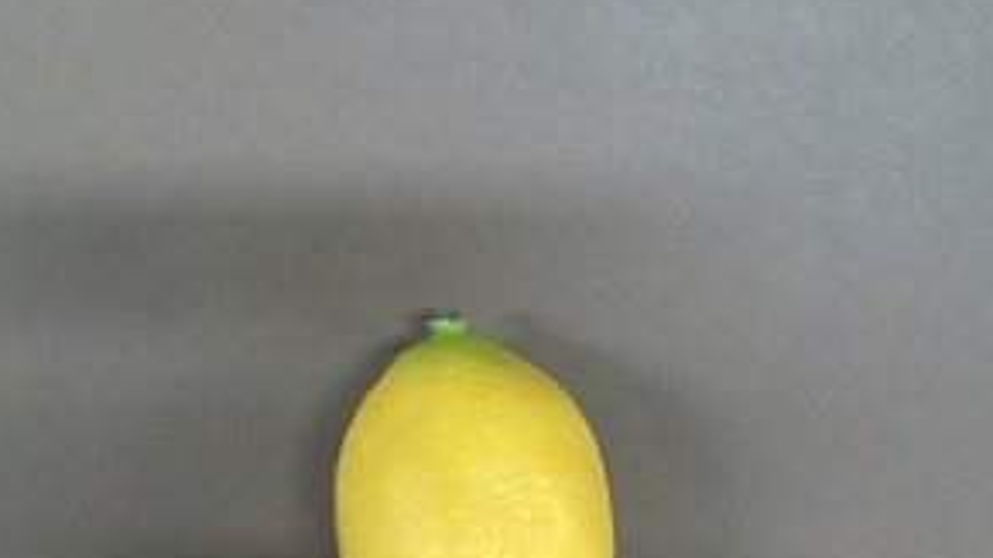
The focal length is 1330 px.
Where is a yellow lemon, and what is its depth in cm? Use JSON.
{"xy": [470, 518], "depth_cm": 28.9}
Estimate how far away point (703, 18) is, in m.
0.32
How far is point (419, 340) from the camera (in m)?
0.34
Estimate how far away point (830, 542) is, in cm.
35.0
